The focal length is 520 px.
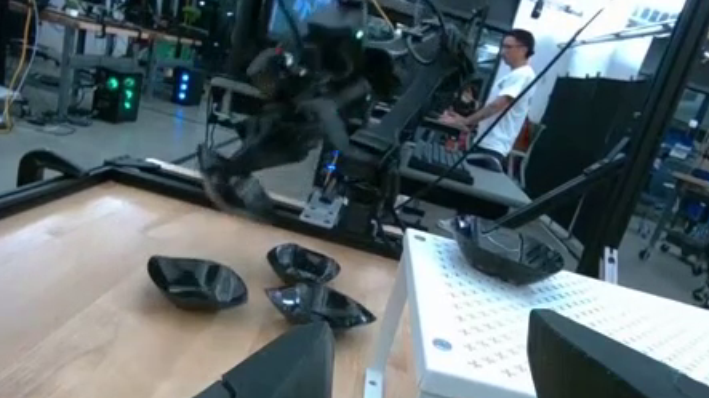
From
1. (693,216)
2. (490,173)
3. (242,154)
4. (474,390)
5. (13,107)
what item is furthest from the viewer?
(693,216)

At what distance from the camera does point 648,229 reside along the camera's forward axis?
4.458m

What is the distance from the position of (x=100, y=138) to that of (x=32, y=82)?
1.064 meters

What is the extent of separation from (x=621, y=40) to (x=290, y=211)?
437.6 centimetres

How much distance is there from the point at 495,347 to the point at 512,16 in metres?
4.927

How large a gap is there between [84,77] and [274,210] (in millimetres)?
4314

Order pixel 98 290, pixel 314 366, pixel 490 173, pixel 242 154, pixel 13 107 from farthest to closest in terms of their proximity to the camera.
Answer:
1. pixel 13 107
2. pixel 490 173
3. pixel 242 154
4. pixel 98 290
5. pixel 314 366

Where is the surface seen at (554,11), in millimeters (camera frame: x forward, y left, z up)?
(4585, -1760, 1637)

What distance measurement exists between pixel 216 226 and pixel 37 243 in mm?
223

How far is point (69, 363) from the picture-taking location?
367 mm

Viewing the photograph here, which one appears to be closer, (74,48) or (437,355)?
(437,355)

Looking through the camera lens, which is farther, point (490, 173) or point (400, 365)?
point (490, 173)

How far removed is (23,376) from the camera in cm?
34.3

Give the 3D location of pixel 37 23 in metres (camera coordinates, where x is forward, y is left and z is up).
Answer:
(3.783, 2.196, 1.215)

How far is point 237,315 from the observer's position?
490mm

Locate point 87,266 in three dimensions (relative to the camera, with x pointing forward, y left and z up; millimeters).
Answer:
(509, 258, -66)

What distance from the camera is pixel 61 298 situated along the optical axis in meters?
0.446

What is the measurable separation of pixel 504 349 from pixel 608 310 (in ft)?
0.497

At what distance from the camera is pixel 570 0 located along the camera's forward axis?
455.8 cm

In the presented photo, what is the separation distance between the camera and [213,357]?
41.7 cm

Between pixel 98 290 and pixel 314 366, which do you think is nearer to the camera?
pixel 314 366

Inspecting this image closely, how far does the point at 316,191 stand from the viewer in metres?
0.864

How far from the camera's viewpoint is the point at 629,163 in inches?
28.11
